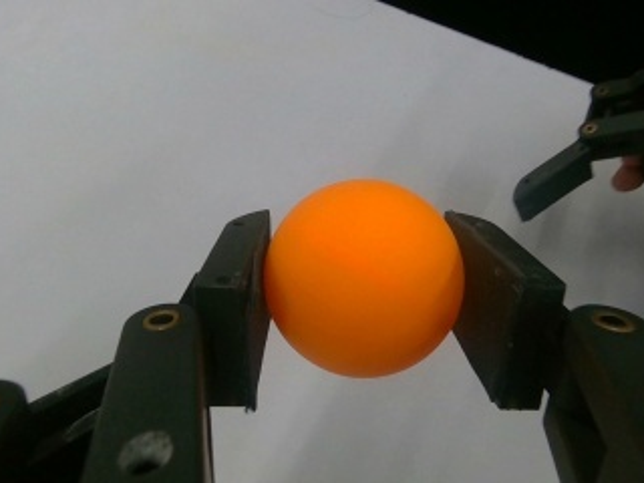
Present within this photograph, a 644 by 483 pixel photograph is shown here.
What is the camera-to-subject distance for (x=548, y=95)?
33.4cm

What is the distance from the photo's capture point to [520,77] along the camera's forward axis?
340 mm

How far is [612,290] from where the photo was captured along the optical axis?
0.24m

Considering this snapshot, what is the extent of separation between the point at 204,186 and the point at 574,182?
0.615ft

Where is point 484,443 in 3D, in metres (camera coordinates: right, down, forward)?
(0.069, 0.086, 0.187)

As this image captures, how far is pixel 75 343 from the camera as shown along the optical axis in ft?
0.60

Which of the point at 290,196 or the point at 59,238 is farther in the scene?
the point at 290,196

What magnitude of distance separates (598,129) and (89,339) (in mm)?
243

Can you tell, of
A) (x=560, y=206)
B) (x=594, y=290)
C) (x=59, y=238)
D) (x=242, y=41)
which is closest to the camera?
(x=59, y=238)

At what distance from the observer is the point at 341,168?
262 millimetres

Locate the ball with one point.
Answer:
(365, 276)

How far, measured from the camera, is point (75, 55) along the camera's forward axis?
0.925 ft

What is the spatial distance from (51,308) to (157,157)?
99 mm

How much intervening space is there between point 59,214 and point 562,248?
0.896 feet

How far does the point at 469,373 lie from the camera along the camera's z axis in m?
0.20

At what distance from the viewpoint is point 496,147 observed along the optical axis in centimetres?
29.2

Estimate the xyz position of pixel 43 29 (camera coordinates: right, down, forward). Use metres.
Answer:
(-0.191, -0.145, 0.292)
